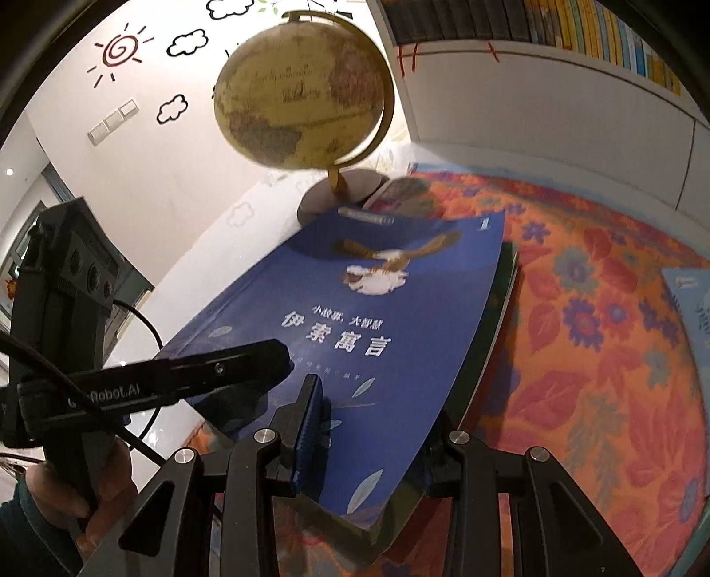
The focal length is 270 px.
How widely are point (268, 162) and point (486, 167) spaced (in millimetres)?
280

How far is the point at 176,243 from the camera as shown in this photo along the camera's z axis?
1058 mm

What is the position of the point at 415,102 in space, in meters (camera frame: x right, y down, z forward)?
(0.094, -0.348, 0.344)

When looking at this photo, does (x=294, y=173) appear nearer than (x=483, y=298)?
No

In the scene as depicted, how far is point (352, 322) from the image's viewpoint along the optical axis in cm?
15.2

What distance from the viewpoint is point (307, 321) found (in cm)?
16.1

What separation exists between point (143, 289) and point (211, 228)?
97.1 cm

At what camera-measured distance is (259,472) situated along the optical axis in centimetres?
6.0

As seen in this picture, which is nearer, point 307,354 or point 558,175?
point 307,354

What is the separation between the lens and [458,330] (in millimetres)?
123

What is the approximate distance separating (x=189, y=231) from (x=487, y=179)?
1.27 meters

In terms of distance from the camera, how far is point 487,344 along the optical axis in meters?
0.15

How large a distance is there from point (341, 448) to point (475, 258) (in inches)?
5.19

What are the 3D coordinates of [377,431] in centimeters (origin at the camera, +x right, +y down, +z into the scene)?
(0.7, 4.5, 9.8)

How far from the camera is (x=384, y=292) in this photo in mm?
161

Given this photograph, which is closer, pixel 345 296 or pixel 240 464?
pixel 240 464

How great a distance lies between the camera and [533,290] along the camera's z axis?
0.17m
